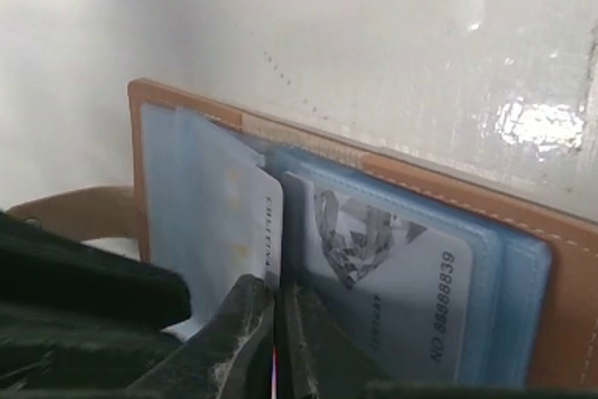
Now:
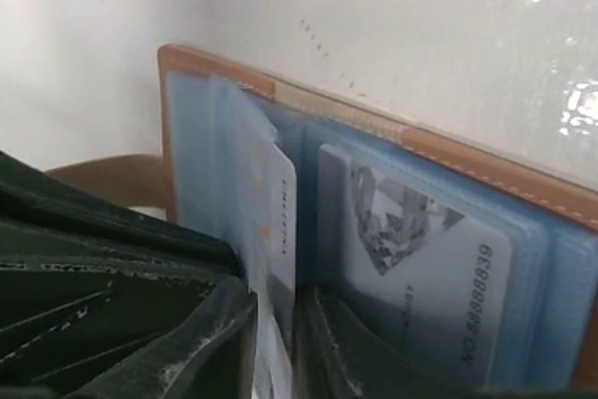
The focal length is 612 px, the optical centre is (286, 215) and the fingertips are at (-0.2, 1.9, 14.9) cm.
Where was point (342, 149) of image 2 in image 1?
[305, 175]
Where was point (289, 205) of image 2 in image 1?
[275, 220]
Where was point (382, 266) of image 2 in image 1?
[349, 280]
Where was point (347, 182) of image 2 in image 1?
[310, 205]
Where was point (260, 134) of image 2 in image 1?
[237, 156]
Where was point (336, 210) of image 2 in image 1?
[300, 230]
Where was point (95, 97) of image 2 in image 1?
[58, 131]
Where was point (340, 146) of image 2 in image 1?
[303, 173]
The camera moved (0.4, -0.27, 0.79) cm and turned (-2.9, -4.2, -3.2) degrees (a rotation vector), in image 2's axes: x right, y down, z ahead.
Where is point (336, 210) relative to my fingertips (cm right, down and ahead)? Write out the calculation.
In image 1: (300, 230)
Lens distortion: small, but the shift is too small to rely on once the turn is undone
Depth by eye ≈ 13.8 cm
Right of the camera = (x − centre x) × depth / focal length = (336 − 286) × 13.8 / 612 = 1.1 cm
Down from the camera = (y − centre y) × depth / focal length = (210 − 215) × 13.8 / 612 = -0.1 cm
Offset = (right, down, depth) − fingertips = (1.1, -0.1, 13.8) − (-0.2, 1.9, 14.9) = (1.3, -2.0, -1.1) cm
Would closing now pinch that exact spot? no
